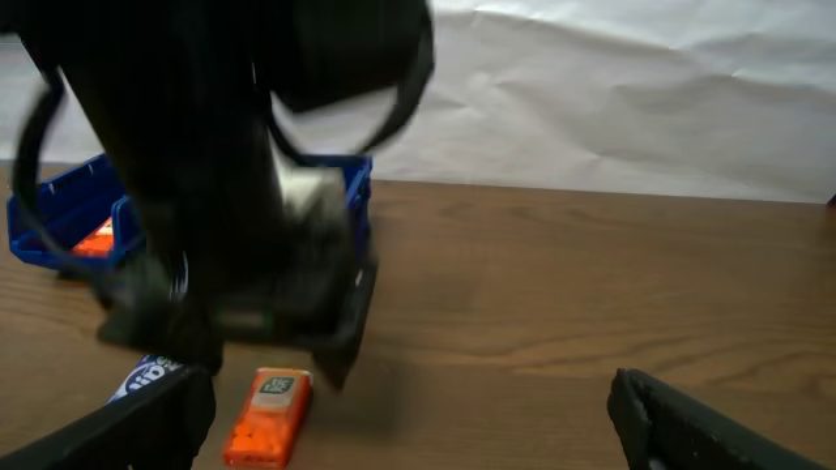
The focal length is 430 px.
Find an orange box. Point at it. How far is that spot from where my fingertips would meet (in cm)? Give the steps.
Where the fingertips would meet: pixel (416, 370), depth ≈ 9.9 cm
Orange box: pixel (263, 436), depth ≈ 25.4 cm
Forward = object depth - fingertip depth = 25.4 - 9.9 = 15.5 cm
Right of the fingertips ≈ -9.1 cm
Down from the fingertips ≈ 8.7 cm
Straight-line distance = √(forward² + right² + down²) = √(15.5² + (-9.1)² + 8.7²) = 20.0 cm
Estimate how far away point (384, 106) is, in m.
0.566
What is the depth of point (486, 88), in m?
0.542
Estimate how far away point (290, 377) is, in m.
0.292
